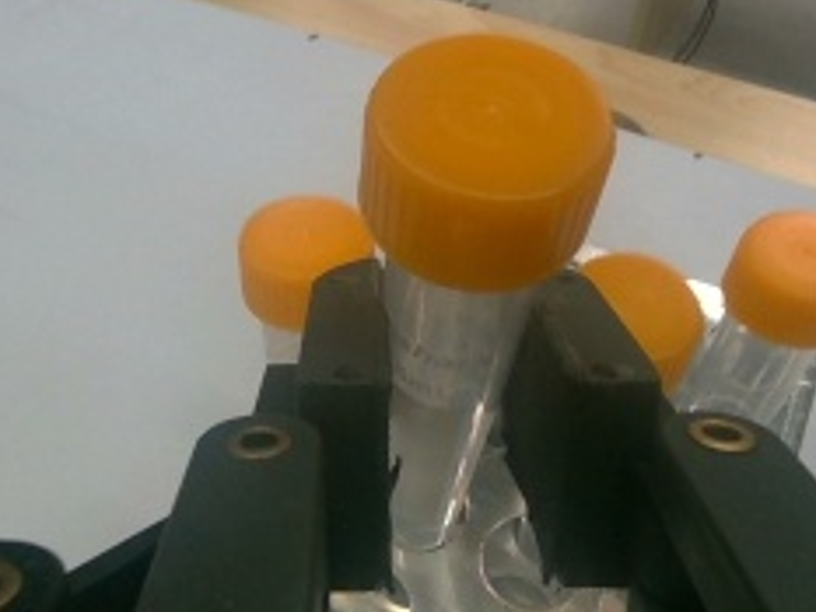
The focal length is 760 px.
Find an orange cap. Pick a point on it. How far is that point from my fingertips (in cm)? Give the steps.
Where the fingertips would meet: at (451, 390), depth ≈ 11.2 cm
Orange cap: at (306, 236), depth ≈ 11.4 cm
Ahead = object depth − fingertip depth = 11.4 − 11.2 = 0.2 cm
Right of the fingertips ≈ -2.2 cm
Down from the fingertips ≈ -2.3 cm
Straight-line distance = √(ahead² + right² + down²) = √(0.2² + (-2.2)² + (-2.3)²) = 3.2 cm
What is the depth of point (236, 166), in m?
0.329
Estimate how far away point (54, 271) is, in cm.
28.9
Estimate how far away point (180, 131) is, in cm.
34.5
